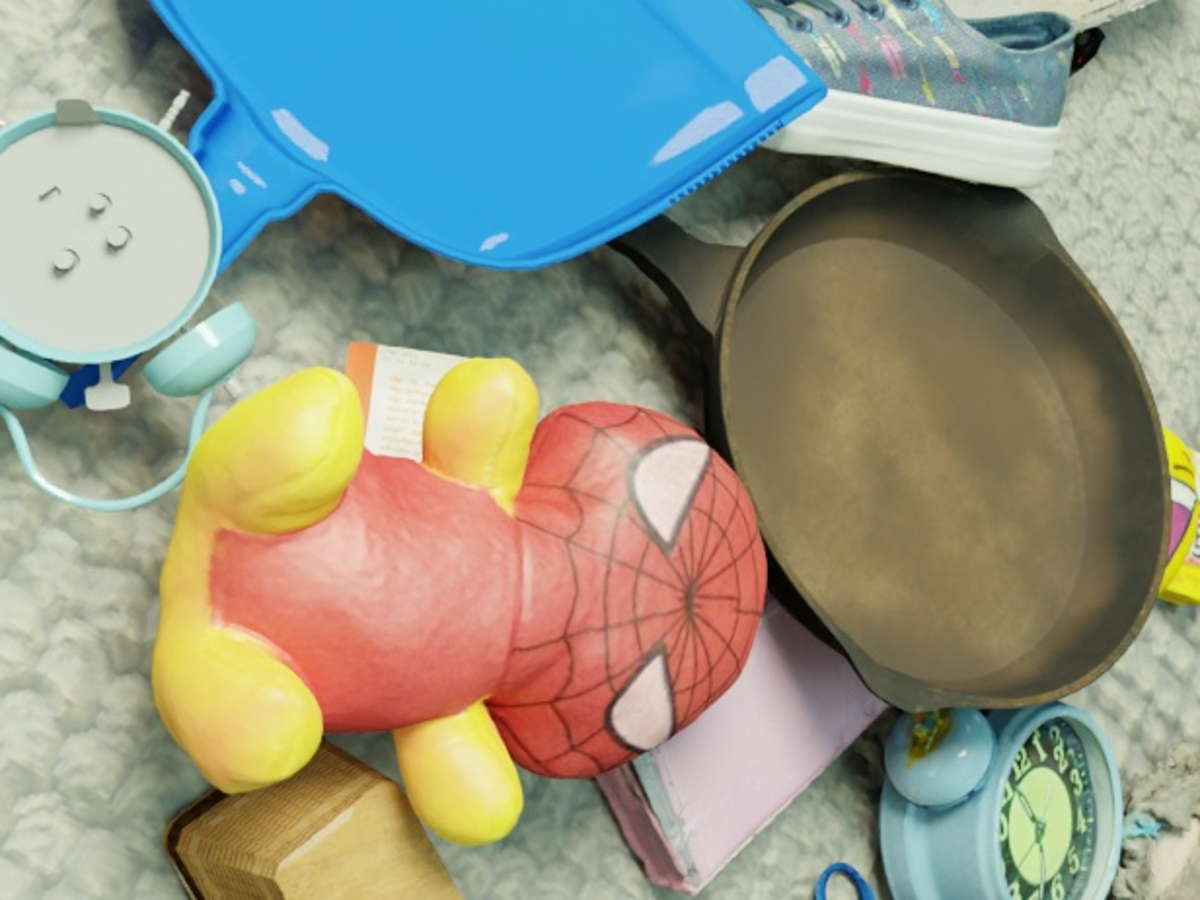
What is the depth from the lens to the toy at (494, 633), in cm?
57.3
